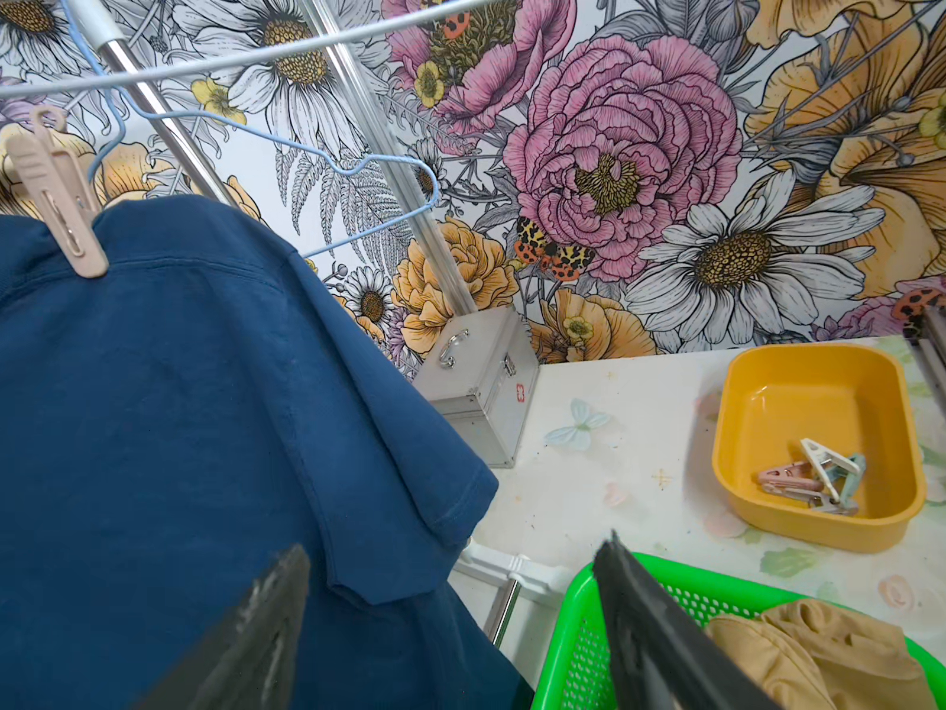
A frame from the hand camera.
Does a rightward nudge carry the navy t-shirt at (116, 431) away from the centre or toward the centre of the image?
Toward the centre
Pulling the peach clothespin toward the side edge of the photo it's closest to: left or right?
Left
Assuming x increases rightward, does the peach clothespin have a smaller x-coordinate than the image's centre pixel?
Yes
